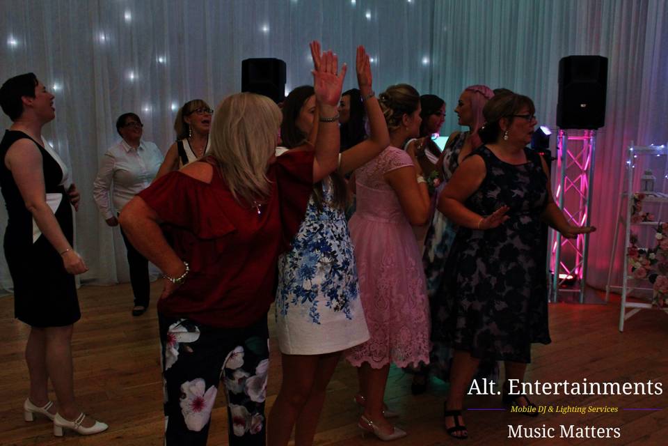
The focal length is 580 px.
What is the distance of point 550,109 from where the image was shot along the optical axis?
5477 mm

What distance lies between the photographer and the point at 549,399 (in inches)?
113

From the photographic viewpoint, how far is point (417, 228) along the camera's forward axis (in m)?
2.91

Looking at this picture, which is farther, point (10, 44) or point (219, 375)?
point (10, 44)

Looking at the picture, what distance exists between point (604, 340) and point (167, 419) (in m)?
3.09

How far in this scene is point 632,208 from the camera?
4.12m

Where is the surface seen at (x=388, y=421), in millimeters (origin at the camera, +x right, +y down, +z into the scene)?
(243, 885, 2600)

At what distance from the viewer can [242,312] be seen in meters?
1.54

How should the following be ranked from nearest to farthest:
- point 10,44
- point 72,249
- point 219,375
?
1. point 219,375
2. point 72,249
3. point 10,44

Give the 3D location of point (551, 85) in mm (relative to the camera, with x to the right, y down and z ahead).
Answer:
(2027, -1281, 5438)

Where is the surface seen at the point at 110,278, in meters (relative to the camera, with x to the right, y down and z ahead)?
(-2.00, 0.49, 5.21)

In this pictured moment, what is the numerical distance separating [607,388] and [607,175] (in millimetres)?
2690

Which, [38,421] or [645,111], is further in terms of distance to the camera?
[645,111]

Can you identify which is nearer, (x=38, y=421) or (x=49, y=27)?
(x=38, y=421)

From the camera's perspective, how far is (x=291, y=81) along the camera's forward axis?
6090 millimetres

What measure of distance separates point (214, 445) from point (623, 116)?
434cm

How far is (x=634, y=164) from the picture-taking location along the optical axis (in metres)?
4.86

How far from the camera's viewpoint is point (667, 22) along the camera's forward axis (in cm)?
460

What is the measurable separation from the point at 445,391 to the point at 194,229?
1957mm

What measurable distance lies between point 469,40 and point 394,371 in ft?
14.8

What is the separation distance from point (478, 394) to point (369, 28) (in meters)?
4.81

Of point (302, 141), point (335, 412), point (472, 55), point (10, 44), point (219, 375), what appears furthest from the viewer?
point (472, 55)

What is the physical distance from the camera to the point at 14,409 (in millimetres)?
2721
